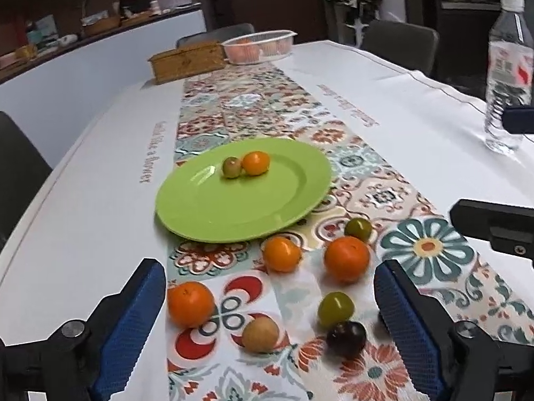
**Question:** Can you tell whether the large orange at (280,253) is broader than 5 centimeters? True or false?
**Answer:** False.

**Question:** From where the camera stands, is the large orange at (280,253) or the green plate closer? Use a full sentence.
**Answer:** For the large orange at (280,253) versus the green plate, closer to the camera is the large orange.

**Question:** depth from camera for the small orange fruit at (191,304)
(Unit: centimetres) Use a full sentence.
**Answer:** Seen from the camera, the small orange fruit at (191,304) lies at a depth of 23.6 centimeters.

